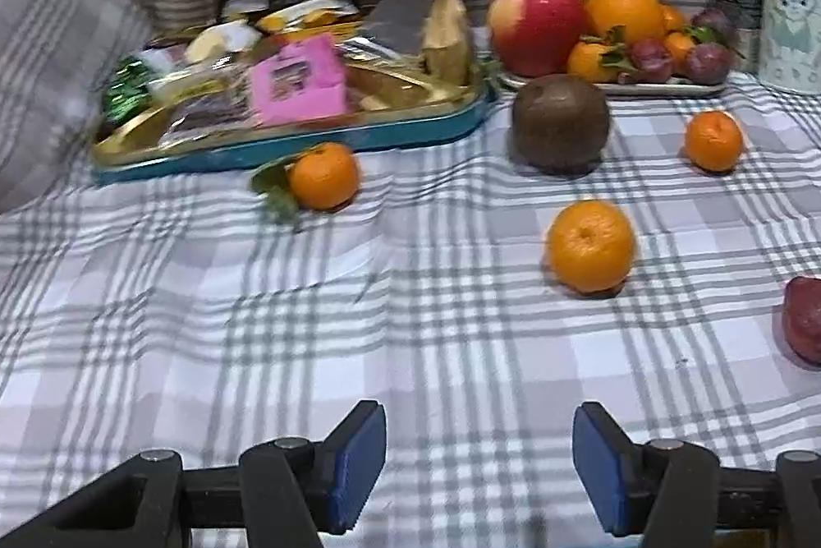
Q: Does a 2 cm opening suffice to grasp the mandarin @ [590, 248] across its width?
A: No
